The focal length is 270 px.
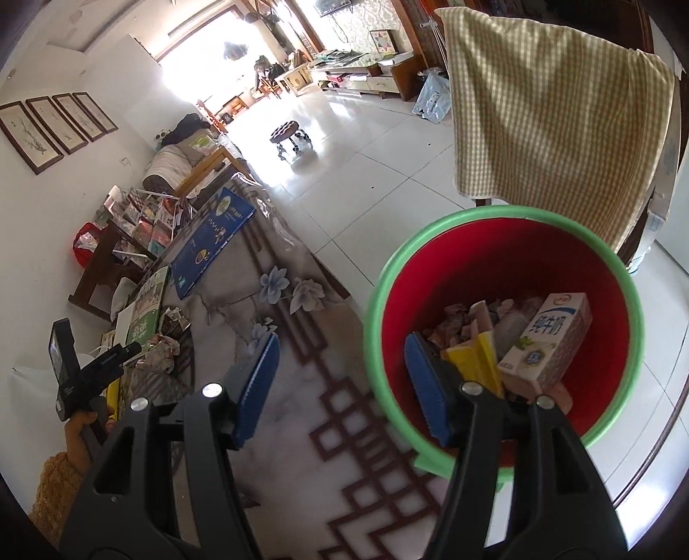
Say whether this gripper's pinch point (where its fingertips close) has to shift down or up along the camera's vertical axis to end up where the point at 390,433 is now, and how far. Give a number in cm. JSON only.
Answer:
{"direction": "down", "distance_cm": 11.2}

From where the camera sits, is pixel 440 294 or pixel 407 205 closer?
pixel 440 294

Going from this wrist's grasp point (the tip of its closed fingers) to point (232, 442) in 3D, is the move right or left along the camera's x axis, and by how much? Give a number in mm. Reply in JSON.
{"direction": "left", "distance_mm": 33}

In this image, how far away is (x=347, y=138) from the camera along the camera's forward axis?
205.8 cm

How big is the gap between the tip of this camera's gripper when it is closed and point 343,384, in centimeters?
15.1

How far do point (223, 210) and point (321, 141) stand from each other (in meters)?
1.953

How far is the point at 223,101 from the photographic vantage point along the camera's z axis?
396.2 centimetres

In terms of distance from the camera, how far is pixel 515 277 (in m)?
0.270

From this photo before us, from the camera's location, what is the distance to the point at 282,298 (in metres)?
0.358

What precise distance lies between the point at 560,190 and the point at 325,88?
3.670m

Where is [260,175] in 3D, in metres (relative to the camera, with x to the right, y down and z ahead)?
(-0.802, -0.929, 2.399)

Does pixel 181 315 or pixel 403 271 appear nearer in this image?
pixel 403 271

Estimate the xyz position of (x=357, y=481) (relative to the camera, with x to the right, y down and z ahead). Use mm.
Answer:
(14, 199, 191)

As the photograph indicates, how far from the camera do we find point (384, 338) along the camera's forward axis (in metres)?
0.210

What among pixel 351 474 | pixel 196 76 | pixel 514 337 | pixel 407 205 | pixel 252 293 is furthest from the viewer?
pixel 196 76

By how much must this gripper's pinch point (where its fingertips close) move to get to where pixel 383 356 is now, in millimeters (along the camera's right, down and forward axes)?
(30, 30, 67)

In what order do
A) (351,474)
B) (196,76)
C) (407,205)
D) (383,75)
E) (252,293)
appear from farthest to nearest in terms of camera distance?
(196,76), (383,75), (407,205), (252,293), (351,474)

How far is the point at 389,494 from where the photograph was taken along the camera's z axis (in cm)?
17.1

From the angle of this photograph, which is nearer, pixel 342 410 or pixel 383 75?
pixel 342 410

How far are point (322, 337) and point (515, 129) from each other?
0.432 m

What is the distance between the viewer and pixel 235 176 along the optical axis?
69.2 centimetres

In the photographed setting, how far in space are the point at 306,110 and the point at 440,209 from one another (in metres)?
2.644

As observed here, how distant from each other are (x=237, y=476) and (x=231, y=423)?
11.67 inches

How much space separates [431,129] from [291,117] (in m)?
2.165

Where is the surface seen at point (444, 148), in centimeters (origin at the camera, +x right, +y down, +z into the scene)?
(64.9, -77.3, 147.5)

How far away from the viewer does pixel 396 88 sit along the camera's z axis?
196.4 centimetres

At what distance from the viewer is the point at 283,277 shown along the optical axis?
37.9cm
